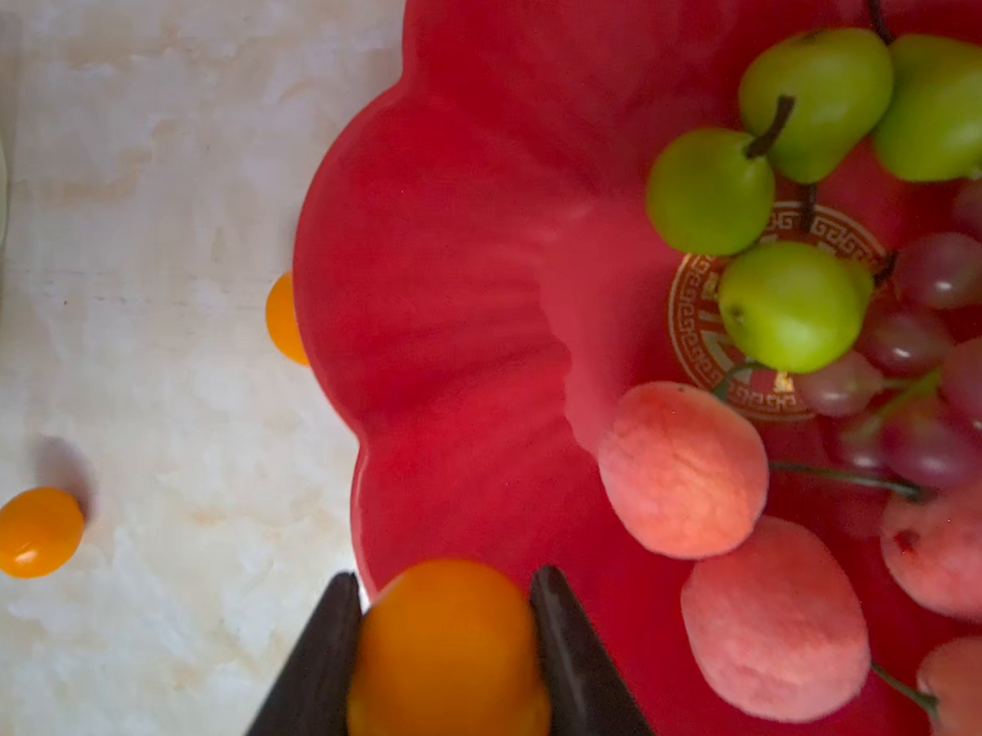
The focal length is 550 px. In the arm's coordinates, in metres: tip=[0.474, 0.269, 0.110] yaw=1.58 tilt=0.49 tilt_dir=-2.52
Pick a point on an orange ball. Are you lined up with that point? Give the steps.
Orange ball: pixel (450, 674)
Where the gripper would land: (442, 600)
Gap right in the picture ≈ 0.006 m
Gap up in the picture ≈ 0.002 m
Picture right, in the arm's axes = (cos(yaw), sin(yaw)) = (cos(1.58), sin(1.58)) = (-0.009, 1.000)
Picture up, in the arm's axes = (-sin(yaw), cos(yaw)) = (-1.000, -0.009)
Move = gap right · picture right + gap up · picture up = 0.006 · (-0.009, 1.000) + 0.002 · (-1.000, -0.009) = (-0.002, 0.006) m
Target = tip + move = (0.474, 0.269) + (-0.002, 0.006) = (0.472, 0.275) m
Length of the move = √((-0.002)² + 0.006²) = 0.006 m
Lined up (within 0.02 m)? 0.006 < 0.02, so yes
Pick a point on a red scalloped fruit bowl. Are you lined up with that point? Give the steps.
Red scalloped fruit bowl: pixel (491, 205)
Where the gripper would land: (442, 600)
Gap right in the picture ≈ -0.006 m (measured parallel to the ground, though from here the point appears right of the landing spot)
Gap up in the picture ≈ 0.069 m
Picture right, in the arm's axes = (cos(yaw), sin(yaw)) = (cos(1.58), sin(1.58)) = (-0.009, 1.000)
Picture up, in the arm's axes = (-sin(yaw), cos(yaw)) = (-1.000, -0.009)
Move = gap right · picture right + gap up · picture up = -0.006 · (-0.009, 1.000) + 0.069 · (-1.000, -0.009) = (-0.069, -0.007) m
Target = tip + move = (0.474, 0.269) + (-0.069, -0.007) = (0.405, 0.262) m
Length of the move = √((-0.069)² + (-0.007)²) = 0.069 m
Lined up (within 0.02 m)? 0.069 ≥ 0.02, so no
